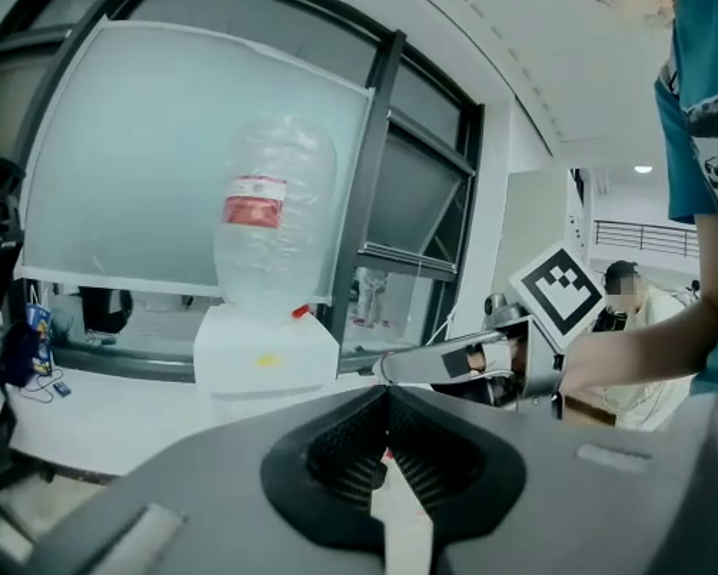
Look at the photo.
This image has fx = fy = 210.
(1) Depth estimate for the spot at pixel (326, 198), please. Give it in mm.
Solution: Roughly 473 millimetres.
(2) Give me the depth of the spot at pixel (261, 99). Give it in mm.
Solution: Close to 758 millimetres.
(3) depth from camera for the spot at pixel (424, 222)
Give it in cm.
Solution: Close to 146.7 centimetres.
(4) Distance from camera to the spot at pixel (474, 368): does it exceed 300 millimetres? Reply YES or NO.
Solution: NO.
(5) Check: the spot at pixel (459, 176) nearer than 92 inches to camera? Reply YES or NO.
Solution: YES.
